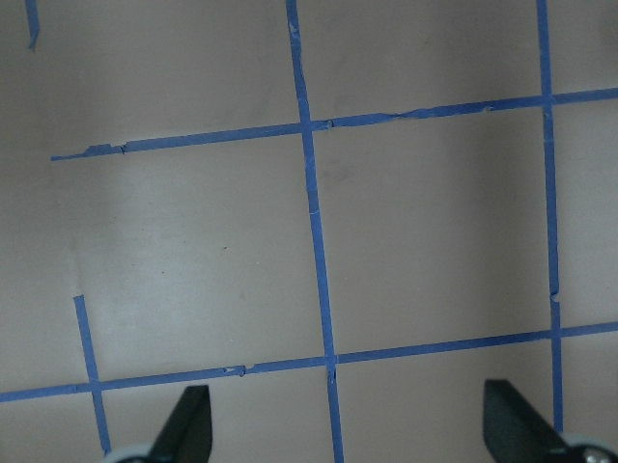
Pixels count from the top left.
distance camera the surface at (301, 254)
45.2 centimetres
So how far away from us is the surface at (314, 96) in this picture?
43.2 centimetres
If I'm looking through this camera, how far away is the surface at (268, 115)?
43.3 centimetres
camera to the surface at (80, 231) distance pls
44.3 centimetres
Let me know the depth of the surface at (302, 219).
44.8 centimetres
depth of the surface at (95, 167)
43.5 centimetres
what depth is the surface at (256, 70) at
42.7 centimetres
